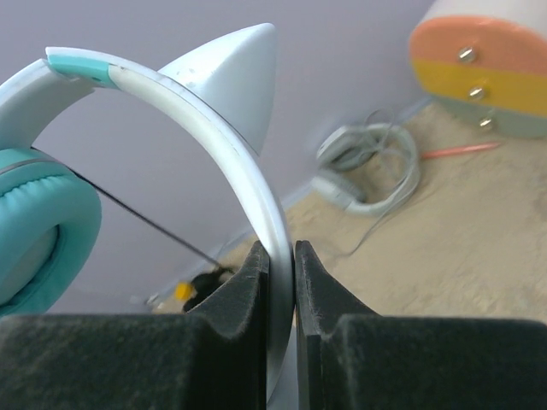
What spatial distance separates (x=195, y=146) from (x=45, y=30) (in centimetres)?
28.8

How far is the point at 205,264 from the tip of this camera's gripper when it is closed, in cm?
87.6

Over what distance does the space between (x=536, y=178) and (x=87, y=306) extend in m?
1.042

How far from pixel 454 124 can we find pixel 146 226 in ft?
2.244

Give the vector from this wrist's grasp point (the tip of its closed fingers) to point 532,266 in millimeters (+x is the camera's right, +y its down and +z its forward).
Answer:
(360, 69, 352)

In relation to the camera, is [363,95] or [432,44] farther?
[363,95]

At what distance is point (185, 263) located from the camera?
1001 mm

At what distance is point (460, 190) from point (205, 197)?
0.512m

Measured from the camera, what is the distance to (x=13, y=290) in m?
0.147

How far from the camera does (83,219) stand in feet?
0.534

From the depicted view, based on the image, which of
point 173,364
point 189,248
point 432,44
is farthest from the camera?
point 189,248

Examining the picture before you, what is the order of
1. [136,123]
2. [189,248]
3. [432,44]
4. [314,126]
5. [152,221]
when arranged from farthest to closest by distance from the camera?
[189,248]
[152,221]
[314,126]
[136,123]
[432,44]

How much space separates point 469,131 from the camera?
64.3cm

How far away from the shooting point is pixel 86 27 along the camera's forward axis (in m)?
0.534

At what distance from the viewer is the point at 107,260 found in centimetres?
93.5

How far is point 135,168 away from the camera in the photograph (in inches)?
29.03

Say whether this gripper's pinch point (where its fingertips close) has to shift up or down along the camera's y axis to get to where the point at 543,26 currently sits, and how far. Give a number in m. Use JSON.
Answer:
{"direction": "up", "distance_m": 0.210}

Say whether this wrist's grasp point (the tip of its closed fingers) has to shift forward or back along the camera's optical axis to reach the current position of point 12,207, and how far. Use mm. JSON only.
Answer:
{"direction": "back", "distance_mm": 19}

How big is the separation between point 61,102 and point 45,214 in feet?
0.154

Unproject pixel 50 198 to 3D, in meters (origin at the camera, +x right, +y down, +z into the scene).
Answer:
(-0.083, -0.002, 0.141)

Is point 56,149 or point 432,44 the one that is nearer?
point 432,44

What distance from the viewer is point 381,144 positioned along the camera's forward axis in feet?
2.288

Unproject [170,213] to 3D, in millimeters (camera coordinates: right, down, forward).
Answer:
(-232, 21, 850)

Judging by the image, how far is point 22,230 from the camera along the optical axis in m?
0.133

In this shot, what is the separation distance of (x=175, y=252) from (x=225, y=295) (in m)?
0.908

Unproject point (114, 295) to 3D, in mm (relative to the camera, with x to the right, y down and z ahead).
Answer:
(-449, 255, 1056)

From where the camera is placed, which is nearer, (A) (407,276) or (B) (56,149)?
(A) (407,276)
